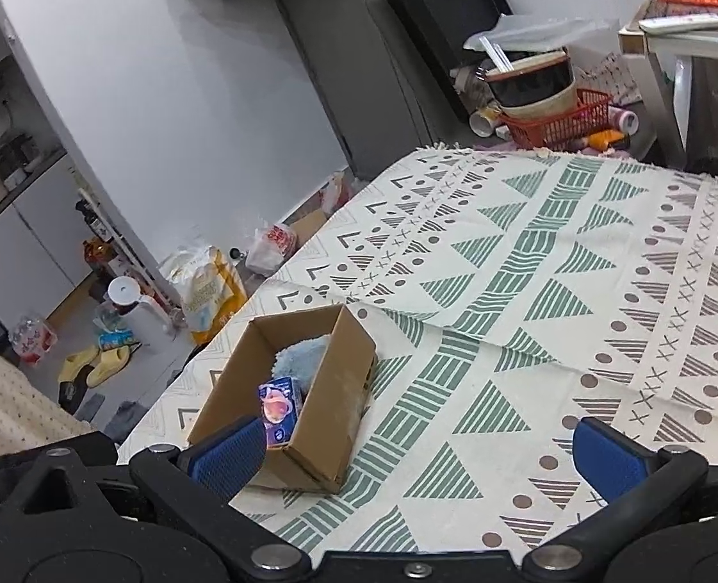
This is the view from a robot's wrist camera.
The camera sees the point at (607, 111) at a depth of 76.7 cm.
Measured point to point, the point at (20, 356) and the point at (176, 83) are 171.4 cm apart.
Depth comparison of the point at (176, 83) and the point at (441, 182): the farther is the point at (176, 83).
